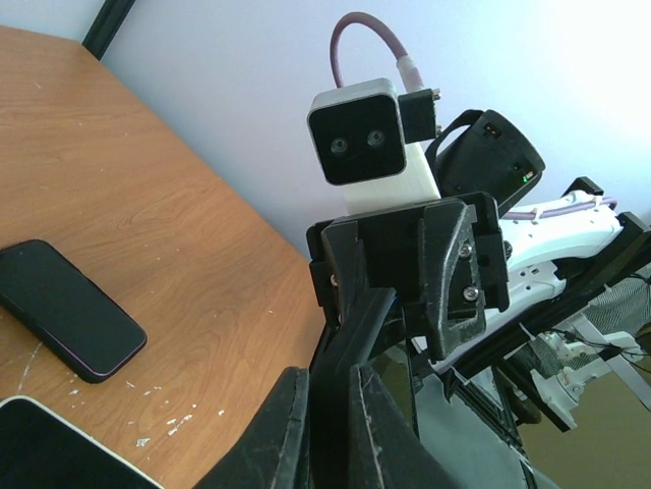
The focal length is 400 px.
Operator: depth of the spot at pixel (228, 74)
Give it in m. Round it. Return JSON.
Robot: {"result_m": 0.77}
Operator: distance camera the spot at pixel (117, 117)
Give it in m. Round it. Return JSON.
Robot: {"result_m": 0.67}
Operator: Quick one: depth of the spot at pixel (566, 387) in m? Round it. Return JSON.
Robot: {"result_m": 1.28}
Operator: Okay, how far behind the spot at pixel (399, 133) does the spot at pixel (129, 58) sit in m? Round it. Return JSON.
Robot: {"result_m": 0.61}
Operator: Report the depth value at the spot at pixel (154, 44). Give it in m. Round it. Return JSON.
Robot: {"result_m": 0.78}
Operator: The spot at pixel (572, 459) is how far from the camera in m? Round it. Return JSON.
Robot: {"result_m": 2.32}
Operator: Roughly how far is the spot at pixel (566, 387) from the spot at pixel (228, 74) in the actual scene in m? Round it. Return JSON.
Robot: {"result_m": 1.35}
